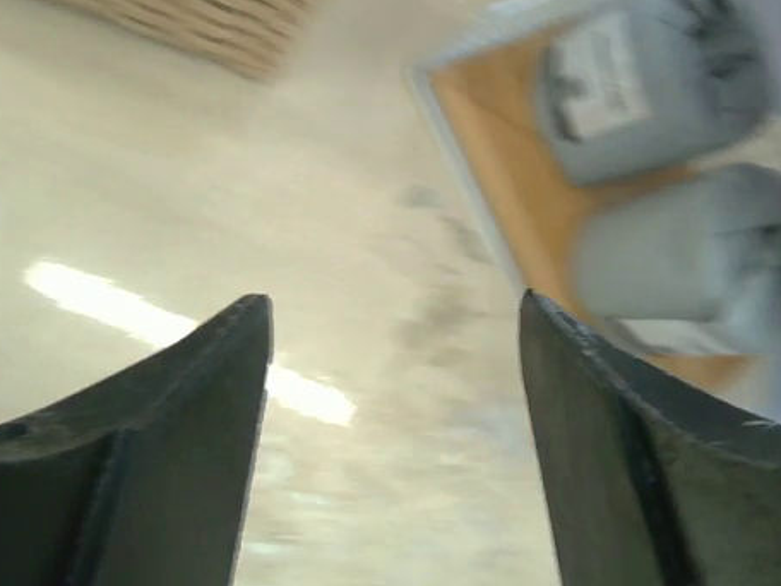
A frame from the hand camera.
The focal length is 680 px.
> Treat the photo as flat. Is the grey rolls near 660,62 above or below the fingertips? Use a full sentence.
In the photo, the grey rolls near 660,62 is above the fingertips.
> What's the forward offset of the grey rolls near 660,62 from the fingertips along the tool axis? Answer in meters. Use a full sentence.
Looking down the gripper's axis, the fingertips are behind the grey rolls near 660,62 by 0.218 m.
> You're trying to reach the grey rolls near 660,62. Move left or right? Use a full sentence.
For alignment with the grey rolls near 660,62, the direction of travel is right.
